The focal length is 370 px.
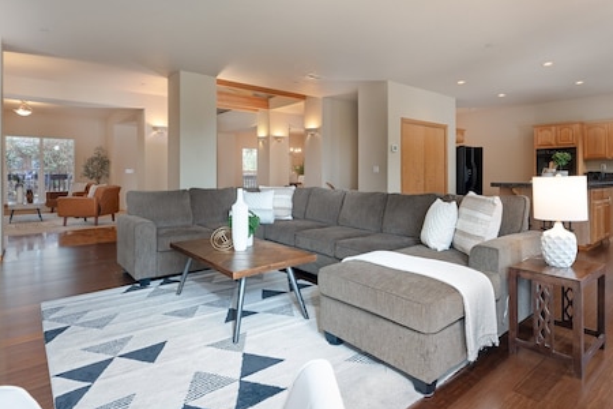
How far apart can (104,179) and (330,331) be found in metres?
9.94

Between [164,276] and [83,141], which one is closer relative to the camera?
[164,276]

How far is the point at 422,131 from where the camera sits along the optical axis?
698cm

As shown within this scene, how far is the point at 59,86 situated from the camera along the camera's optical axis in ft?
22.3

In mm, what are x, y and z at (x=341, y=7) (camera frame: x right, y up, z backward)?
(337, 1893, -3405)

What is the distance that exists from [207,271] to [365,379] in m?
2.34

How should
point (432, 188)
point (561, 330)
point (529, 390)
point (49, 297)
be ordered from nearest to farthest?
point (529, 390) < point (561, 330) < point (49, 297) < point (432, 188)

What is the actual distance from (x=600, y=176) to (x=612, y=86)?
69.1 inches

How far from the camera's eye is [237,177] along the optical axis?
12.9 m

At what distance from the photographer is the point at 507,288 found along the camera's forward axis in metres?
2.21

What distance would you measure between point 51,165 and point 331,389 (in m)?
12.0

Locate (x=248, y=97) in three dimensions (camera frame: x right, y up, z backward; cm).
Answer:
(-129, 242, -817)

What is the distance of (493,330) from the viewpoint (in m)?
2.00

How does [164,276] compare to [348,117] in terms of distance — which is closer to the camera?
[164,276]

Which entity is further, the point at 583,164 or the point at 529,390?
the point at 583,164

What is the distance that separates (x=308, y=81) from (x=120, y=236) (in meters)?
3.87

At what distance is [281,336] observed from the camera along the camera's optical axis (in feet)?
7.81

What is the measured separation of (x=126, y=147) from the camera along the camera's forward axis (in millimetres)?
9906

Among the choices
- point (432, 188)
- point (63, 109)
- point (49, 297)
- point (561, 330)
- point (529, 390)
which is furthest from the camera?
point (63, 109)

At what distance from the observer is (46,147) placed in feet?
33.3

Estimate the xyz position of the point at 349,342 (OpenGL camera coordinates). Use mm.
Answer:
(245, -769, -2123)

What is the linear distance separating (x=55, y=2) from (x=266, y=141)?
5.78 meters

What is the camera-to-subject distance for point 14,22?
3.79m
